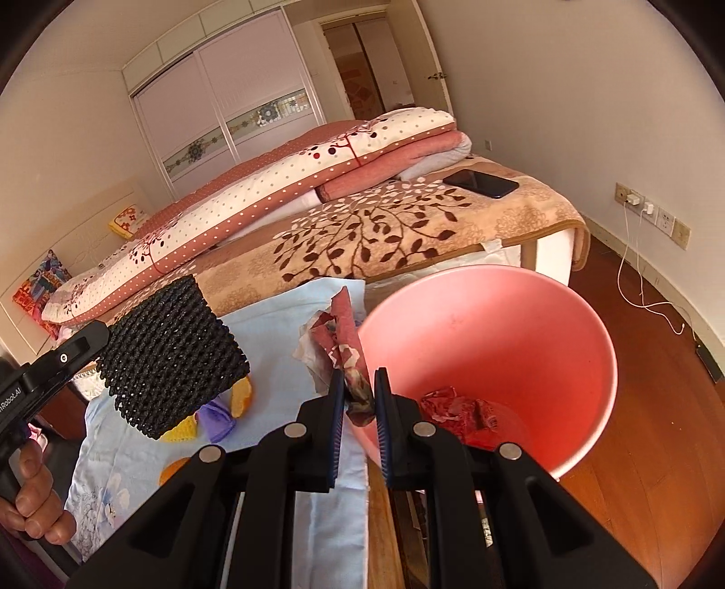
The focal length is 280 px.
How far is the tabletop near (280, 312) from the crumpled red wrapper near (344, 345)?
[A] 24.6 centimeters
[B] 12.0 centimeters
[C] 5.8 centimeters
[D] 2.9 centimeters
[A]
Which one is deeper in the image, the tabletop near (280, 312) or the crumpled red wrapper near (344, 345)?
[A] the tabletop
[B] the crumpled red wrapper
[A]
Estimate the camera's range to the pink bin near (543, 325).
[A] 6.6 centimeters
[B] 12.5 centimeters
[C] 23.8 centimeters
[C]
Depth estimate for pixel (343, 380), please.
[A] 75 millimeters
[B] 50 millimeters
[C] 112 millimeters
[C]
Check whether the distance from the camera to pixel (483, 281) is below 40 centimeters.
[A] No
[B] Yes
[B]
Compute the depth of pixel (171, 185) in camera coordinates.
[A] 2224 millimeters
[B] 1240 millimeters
[A]
